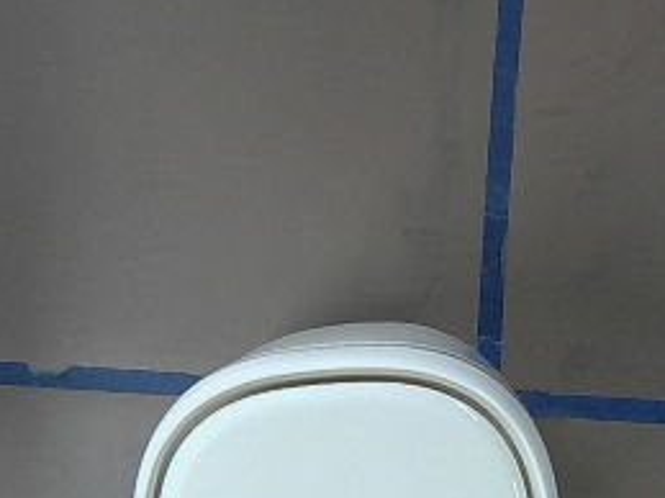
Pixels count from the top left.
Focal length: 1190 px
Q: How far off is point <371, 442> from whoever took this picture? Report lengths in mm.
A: About 345 millimetres
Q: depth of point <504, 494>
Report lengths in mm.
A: About 346 millimetres
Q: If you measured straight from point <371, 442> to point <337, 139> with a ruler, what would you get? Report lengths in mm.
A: About 169 millimetres
